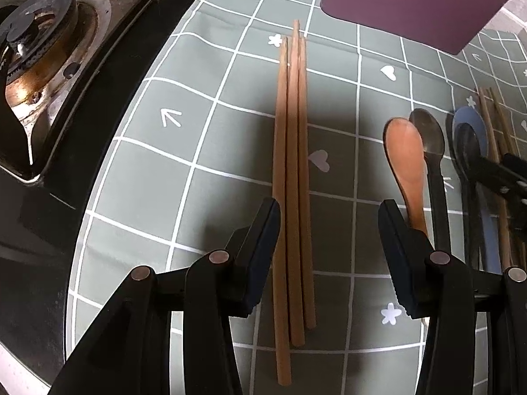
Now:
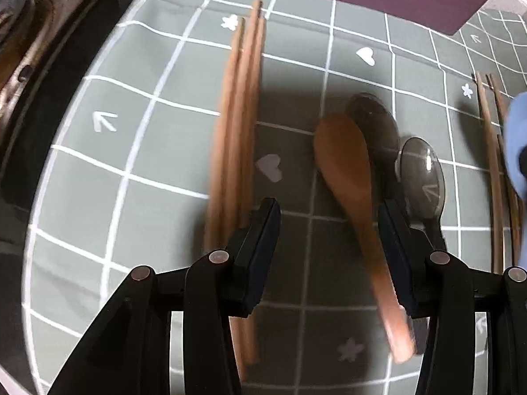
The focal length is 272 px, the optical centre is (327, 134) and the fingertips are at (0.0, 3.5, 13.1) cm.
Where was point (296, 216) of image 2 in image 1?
[343, 199]
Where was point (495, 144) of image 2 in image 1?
[496, 147]
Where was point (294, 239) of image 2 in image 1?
[343, 218]
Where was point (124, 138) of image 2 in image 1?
[188, 133]
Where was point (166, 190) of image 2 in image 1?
[232, 178]
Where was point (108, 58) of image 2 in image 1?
[166, 63]
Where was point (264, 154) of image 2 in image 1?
[315, 150]
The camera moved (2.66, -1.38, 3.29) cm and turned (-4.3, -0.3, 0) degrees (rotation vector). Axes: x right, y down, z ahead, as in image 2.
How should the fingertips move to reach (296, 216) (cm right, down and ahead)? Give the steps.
Same point in image 1: (343, 199)
Lens distortion: small
Without the rotation = (343, 199) rotated by (4.3, 0.3, 0) degrees = (344, 178)
Disparity in x = 344 - 296 = 48 px
Pixels from centre = 344 - 327 = 17 px
Depth = (focal length * move right - pixels from centre * move ahead) / disparity = (272 * 2.66 - 17 * 3.29) / 48 = (723.52 - 55.93) / 48 = 667.59 / 48 = 13.9 cm
Right of the camera ~ -1.7 cm
Down from the camera ~ 4.4 cm
Offset = (right, down, depth) - fingertips = (-1.7, 4.4, 13.9) - (0.0, 3.5, 13.1) = (-1.7, 0.9, 0.8) cm
Would closing now pinch that exact spot? maybe
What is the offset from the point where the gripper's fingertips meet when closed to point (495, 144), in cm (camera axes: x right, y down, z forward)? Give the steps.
Same point in image 1: (496, 147)
Lens distortion: significant, but it mostly cancels in the depth
Without the rotation = (496, 147) rotated by (4.3, 0.3, 0) degrees = (498, 127)
Disparity in y = 127 - 144 = -17 px
Pixels from centre = 127 - 134 = -7 px
Depth = (focal length * move down - pixels from centre * move ahead) / disparity = (272 * (-1.38) - (-7) * 3.29) / (-17) = (-375.36 - (-23.03)) / (-17) = -352.33 / (-17) = 20.7 cm
Right of the camera ~ 14.8 cm
Down from the camera ~ 0.9 cm
Offset = (right, down, depth) - fingertips = (14.8, 0.9, 20.7) - (0.0, 3.5, 13.1) = (14.8, -2.6, 7.6) cm
Would closing now pinch that exact spot? no
